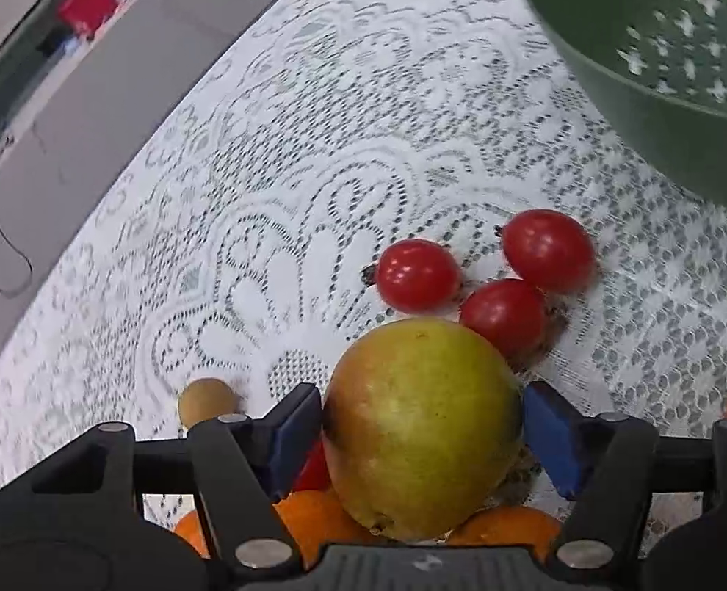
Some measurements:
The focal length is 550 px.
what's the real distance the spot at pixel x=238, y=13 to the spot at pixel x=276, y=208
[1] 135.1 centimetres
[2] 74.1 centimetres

1

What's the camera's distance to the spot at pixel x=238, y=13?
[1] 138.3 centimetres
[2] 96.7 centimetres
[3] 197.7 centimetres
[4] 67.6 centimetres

1

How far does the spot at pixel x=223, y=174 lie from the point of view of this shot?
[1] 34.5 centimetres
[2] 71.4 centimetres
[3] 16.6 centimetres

1

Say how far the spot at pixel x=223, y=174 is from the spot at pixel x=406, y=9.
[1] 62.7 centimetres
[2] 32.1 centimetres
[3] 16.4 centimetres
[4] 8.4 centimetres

3

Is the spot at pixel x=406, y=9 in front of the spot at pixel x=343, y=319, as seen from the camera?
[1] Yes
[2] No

2

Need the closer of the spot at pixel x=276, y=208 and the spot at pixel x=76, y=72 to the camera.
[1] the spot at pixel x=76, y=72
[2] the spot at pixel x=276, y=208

2

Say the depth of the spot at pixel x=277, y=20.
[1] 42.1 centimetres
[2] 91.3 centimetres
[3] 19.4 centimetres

1

